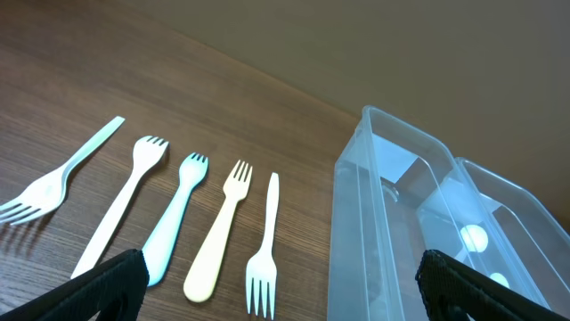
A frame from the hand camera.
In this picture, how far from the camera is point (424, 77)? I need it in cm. 54.1 cm
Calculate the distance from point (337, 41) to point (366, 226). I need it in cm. 39.7 cm
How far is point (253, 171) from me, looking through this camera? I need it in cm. 34.6 cm
